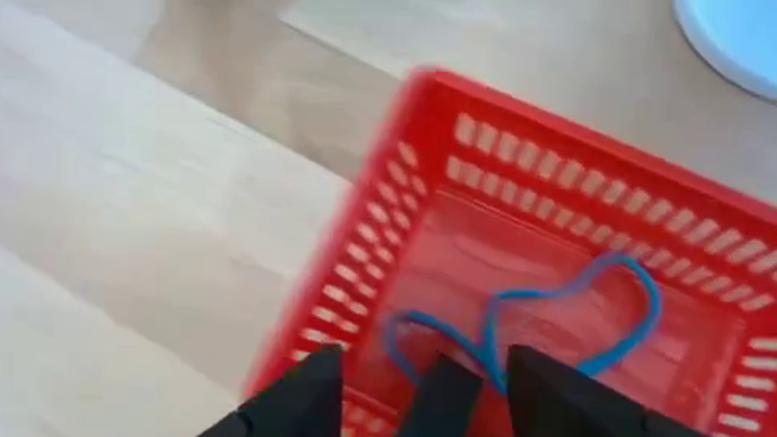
the move, not forward, that aims the claw at the black clip at pixel [436, 425]?
1) right by 0.2 inches, up by 1.5 inches 2) right by 0.2 inches, down by 1.5 inches
Answer:
2
How far apart are the fingertips and the red basket at pixel [351, 283]?
1) 1.7 inches 2) 1.2 inches 3) 2.4 inches
Answer:
3
Advance the TCP 0.5 inches along its approach direction: would it remain short of the black clip at pixel [436, 425]?
1) Yes 2) No
Answer:
1
